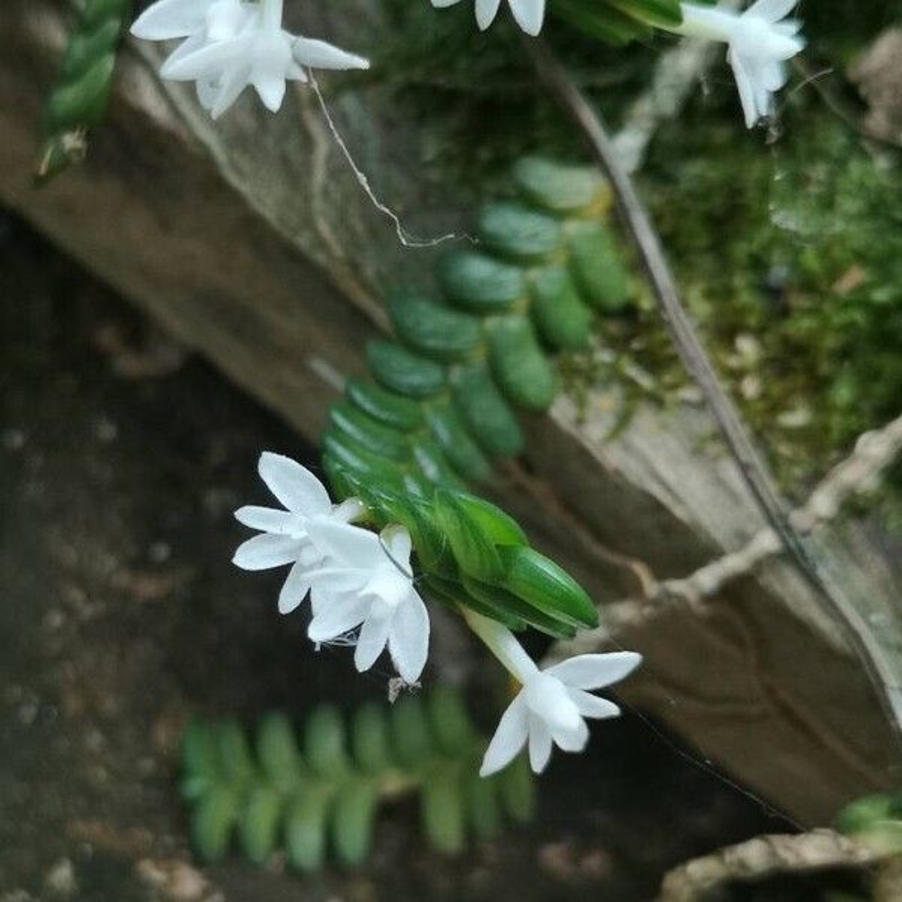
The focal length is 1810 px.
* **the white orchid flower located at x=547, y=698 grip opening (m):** 0.01
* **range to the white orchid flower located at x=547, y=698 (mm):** 94
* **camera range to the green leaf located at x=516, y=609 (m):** 0.10
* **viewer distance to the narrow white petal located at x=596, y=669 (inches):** 4
